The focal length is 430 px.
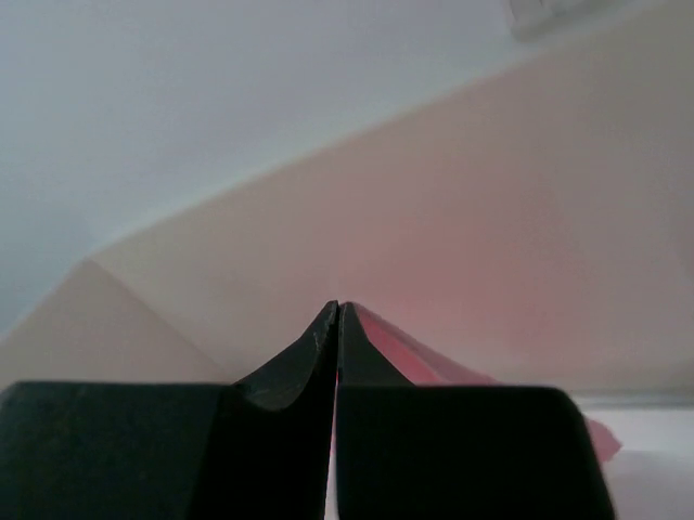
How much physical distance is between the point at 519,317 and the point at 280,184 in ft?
1.210

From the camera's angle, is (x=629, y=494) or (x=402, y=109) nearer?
(x=402, y=109)

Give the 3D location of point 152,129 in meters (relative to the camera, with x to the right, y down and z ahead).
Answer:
(-0.280, -0.175, 0.579)

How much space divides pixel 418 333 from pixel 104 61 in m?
0.571

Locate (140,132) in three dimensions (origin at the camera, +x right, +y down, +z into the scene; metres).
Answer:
(-0.301, -0.173, 0.588)

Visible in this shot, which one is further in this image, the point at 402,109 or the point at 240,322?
the point at 240,322

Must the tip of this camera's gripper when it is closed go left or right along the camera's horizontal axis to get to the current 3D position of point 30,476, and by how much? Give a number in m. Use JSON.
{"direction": "left", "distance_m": 0.017}

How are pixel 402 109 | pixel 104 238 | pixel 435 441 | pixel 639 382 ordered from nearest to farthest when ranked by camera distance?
1. pixel 435 441
2. pixel 402 109
3. pixel 639 382
4. pixel 104 238

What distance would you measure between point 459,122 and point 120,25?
405mm

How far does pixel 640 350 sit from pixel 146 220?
777 mm

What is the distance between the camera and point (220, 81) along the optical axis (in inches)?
19.88

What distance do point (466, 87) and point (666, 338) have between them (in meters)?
0.422

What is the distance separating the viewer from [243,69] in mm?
488

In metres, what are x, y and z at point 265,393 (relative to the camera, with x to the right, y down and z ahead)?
(-0.016, 0.024, 0.074)

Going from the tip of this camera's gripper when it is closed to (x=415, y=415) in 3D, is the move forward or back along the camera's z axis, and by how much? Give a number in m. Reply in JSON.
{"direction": "back", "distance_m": 0.117}

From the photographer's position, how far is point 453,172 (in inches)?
17.71

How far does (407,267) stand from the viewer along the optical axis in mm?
568

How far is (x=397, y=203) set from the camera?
19.61 inches

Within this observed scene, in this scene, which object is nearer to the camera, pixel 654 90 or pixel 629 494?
pixel 654 90

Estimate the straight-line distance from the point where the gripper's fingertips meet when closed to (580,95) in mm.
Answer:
333

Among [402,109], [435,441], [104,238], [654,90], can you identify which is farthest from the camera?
[104,238]

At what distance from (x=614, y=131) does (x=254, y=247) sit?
1.536ft

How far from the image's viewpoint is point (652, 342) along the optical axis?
1.829ft

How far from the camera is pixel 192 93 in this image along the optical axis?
52.6cm

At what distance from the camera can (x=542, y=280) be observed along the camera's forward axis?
0.523 m

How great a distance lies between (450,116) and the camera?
412 mm

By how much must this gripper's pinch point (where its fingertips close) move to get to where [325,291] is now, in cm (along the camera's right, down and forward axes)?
(-4.2, 3.5, 50.9)
